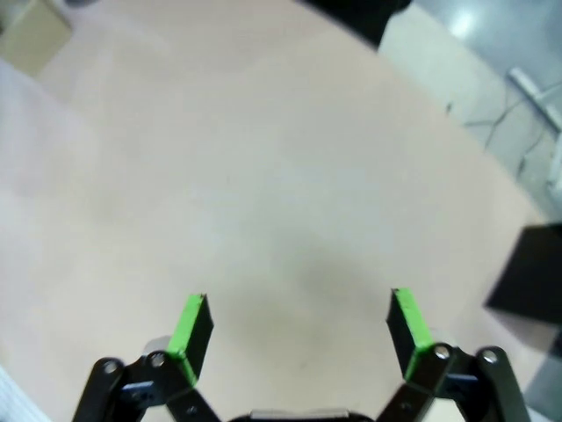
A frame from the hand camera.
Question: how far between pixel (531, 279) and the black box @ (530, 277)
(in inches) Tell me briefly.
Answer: Best guess: 0.1in.

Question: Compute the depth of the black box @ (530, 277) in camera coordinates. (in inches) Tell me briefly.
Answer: The camera is 10.1in from the black box @ (530, 277).

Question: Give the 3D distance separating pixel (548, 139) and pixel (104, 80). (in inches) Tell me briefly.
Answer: Close to 74.4in.

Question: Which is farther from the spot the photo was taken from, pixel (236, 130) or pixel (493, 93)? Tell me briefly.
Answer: That's pixel (493, 93).

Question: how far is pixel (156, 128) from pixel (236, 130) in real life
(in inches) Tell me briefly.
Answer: They're about 3.3in apart.

